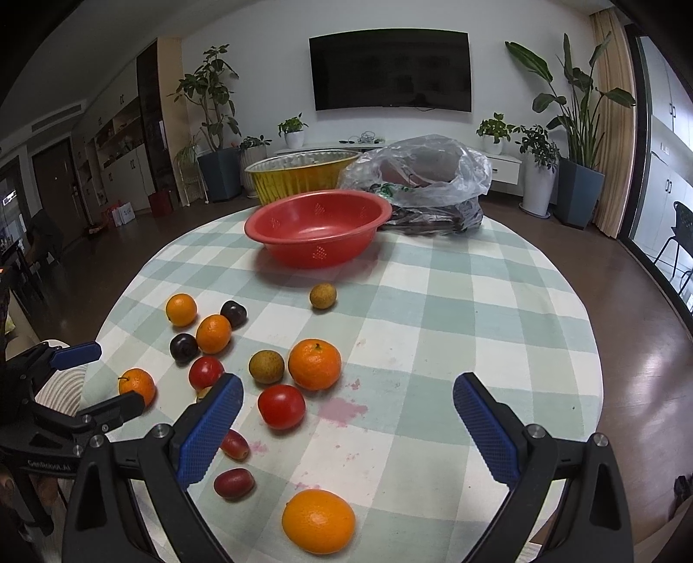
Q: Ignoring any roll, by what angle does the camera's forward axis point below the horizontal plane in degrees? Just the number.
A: 34
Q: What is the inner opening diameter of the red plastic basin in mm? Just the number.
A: 180
